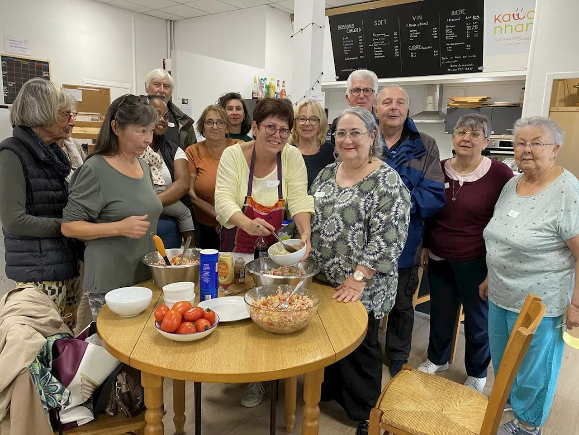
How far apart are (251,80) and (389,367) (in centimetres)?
419

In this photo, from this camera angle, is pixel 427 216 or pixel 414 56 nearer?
pixel 427 216

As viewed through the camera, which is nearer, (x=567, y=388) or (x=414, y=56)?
(x=567, y=388)

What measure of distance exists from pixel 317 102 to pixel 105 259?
1.61 m

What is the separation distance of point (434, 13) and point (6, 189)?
4777 mm

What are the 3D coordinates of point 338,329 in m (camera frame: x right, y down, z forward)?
(0.17, 0.39, 1.50)

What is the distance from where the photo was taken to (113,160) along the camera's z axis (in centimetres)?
176

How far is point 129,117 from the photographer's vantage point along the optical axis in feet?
5.60

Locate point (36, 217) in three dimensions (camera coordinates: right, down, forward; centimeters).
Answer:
(-108, 0, 182)

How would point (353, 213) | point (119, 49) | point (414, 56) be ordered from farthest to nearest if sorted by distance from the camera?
1. point (119, 49)
2. point (414, 56)
3. point (353, 213)

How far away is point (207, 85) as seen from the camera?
4.95m

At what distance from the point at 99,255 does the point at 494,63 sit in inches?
193

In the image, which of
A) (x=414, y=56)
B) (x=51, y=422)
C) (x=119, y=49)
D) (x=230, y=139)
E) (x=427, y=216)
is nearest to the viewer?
(x=51, y=422)

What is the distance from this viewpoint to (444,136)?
5980 mm

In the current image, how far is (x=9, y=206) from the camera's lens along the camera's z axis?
1.76m

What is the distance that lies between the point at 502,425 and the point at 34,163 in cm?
252

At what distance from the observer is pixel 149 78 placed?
9.74 ft

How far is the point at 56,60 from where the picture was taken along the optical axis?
221 inches

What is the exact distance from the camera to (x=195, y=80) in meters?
4.78

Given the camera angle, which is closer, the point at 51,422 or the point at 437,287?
the point at 51,422

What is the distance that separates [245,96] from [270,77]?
715 mm

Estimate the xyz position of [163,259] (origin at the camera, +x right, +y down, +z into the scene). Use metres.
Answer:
(-0.54, 0.18, 1.82)

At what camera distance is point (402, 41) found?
523cm
